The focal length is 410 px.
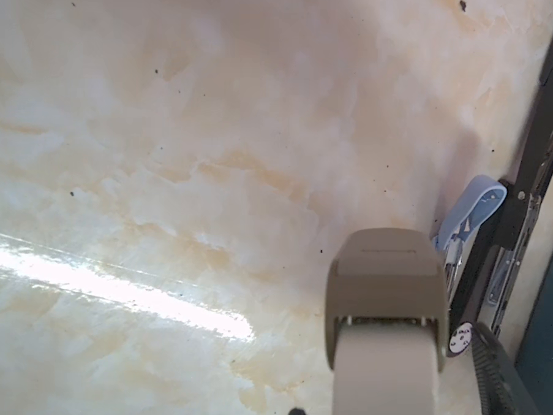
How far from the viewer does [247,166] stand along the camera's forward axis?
0.754 feet

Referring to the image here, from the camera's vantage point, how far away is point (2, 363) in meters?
0.22

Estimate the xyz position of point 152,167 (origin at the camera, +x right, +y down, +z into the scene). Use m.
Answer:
(-0.054, -0.017, 0.215)

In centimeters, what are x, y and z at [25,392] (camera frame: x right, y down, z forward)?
(-11.4, 8.3, 22.8)

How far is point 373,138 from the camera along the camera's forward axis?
0.25 metres

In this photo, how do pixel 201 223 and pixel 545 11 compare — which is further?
pixel 545 11

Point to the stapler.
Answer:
(385, 308)

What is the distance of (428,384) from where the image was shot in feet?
0.26

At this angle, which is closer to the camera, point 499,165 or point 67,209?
point 67,209

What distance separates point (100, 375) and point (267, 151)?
0.14 meters

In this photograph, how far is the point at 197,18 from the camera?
20.2cm

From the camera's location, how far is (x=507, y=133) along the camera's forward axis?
289mm

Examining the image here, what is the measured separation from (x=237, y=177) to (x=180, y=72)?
0.05 meters

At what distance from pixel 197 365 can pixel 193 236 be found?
0.250ft

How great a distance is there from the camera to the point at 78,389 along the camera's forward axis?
236mm

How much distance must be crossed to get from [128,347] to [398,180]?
0.18 meters

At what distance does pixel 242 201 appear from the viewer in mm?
235

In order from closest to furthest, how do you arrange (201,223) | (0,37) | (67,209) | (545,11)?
1. (0,37)
2. (67,209)
3. (201,223)
4. (545,11)
